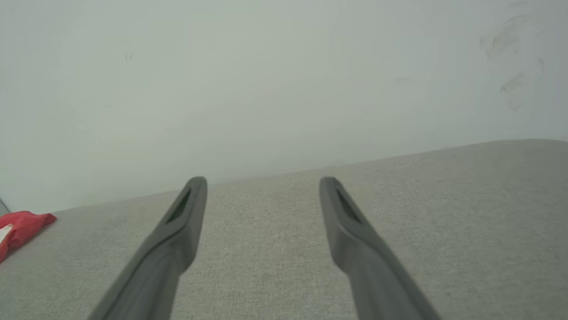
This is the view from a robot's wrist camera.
[INFO] range the surface at (498, 313) to the surface at (359, 99): 18.3 inches.
[INFO] closest between the surface at (18, 183) and the surface at (499, 11): The surface at (499, 11).
[INFO] front-most of the surface at (59, 299), the surface at (205, 81): The surface at (59, 299).
[INFO] distance between the surface at (205, 81) and the surface at (18, 183): 27.5 inches.
[INFO] direct distance the surface at (59, 299)–the surface at (536, 59): 33.5 inches.
